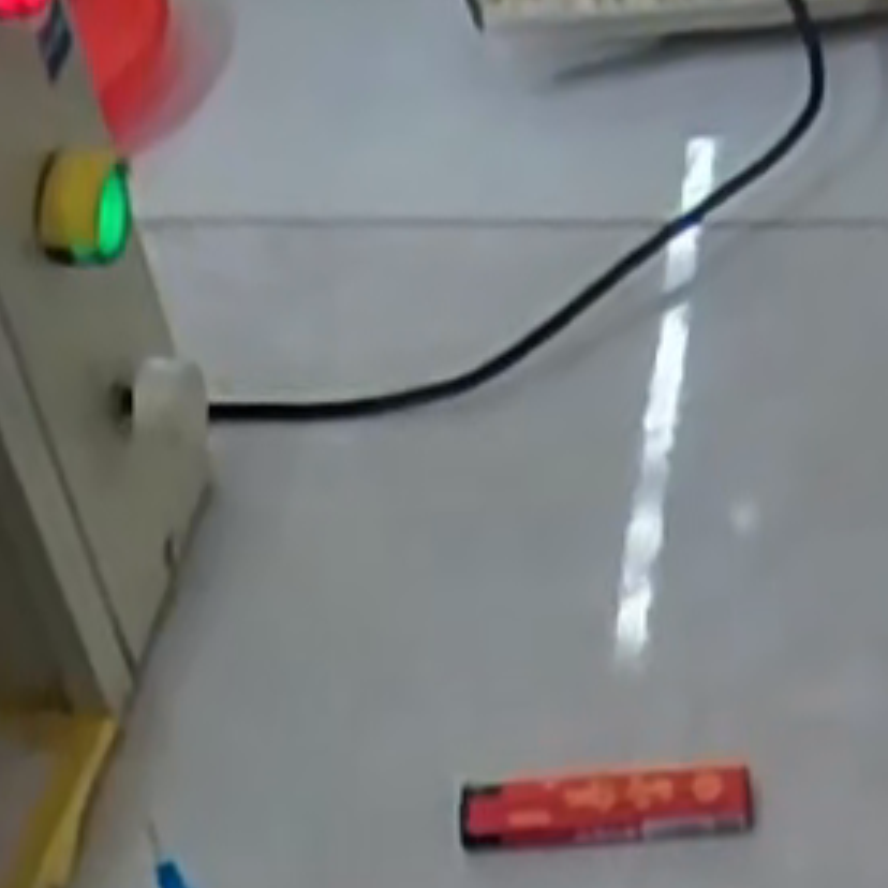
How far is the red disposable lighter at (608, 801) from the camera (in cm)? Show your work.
Edges: (459, 817), (753, 795)
Actual size ~ 8.1 cm
Apparent size = sqrt((753 - 459)**2 + (817 - 795)**2) = 295 px
Focal length ~ 2110 px
Depth = focal length * actual size / apparent size = 2110 * 8.1 / 295 = 57.9 cm
